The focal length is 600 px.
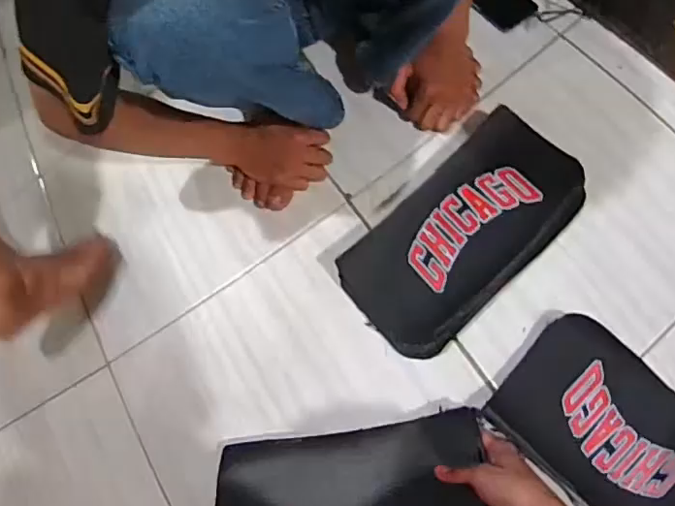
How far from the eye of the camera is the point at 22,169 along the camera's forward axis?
0.959m

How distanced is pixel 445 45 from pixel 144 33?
0.431 metres

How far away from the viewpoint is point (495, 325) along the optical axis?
67.6 cm

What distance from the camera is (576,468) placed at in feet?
1.875

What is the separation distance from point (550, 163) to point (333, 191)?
286 millimetres

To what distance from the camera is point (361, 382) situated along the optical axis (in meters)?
0.693

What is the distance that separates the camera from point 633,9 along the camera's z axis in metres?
0.697

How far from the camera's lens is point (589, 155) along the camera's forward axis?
69.1 cm

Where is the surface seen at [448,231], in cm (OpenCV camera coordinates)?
(12.9, -2.2, 68.8)

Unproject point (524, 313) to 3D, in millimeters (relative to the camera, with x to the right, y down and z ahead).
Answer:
(218, 76, 673)

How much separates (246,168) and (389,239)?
23.1 cm

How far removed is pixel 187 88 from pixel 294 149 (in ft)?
1.052

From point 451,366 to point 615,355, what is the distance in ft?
0.619

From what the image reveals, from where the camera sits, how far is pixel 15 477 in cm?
74.9

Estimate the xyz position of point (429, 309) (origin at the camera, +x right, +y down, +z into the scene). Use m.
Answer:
(0.106, 0.066, 0.682)

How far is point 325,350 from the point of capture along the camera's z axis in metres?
0.718

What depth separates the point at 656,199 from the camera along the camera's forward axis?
65.8cm

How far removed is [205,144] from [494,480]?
51.8 cm
